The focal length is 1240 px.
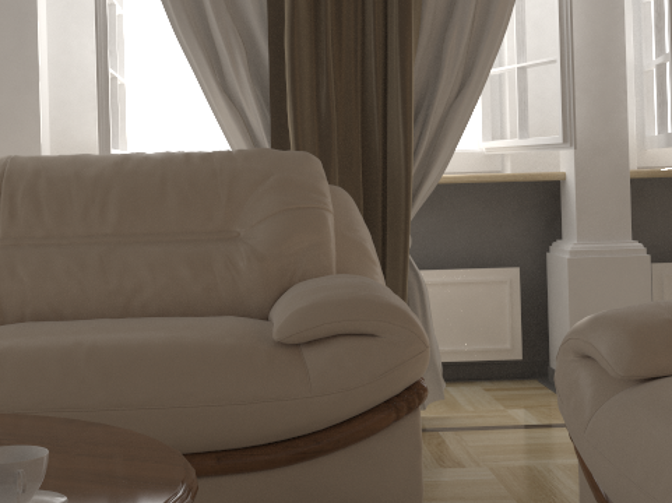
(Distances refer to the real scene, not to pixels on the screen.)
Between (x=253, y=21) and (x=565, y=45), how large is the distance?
3.61 feet

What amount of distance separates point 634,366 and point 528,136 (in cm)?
254

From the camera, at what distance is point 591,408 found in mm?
2260

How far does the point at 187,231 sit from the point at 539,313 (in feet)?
6.63

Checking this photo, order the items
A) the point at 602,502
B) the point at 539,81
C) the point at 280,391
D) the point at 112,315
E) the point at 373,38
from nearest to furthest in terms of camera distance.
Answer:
the point at 602,502 → the point at 280,391 → the point at 112,315 → the point at 373,38 → the point at 539,81

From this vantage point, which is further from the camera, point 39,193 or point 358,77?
point 358,77

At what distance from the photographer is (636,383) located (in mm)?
2239

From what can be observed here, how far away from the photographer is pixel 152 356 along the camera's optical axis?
2721 millimetres

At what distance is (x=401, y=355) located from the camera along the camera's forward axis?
2.73m

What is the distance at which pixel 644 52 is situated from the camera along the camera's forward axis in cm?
494

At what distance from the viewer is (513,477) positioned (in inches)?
133

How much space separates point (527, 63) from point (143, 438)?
9.34 ft

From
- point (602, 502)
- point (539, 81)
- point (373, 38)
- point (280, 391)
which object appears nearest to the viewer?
point (602, 502)

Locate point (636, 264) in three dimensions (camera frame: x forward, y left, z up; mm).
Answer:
(4507, -1072, -44)

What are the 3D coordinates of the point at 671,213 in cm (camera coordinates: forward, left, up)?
(493, -131, 15)

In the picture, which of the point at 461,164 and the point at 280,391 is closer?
the point at 280,391

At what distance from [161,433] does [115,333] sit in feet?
0.86

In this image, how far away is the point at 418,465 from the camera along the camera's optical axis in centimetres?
279

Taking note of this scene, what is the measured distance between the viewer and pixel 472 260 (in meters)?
4.88

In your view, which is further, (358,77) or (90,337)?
(358,77)

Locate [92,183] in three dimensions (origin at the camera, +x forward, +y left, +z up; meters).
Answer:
(3.32, 0.66, 0.18)

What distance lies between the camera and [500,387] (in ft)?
15.5

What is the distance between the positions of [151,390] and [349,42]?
5.63 ft
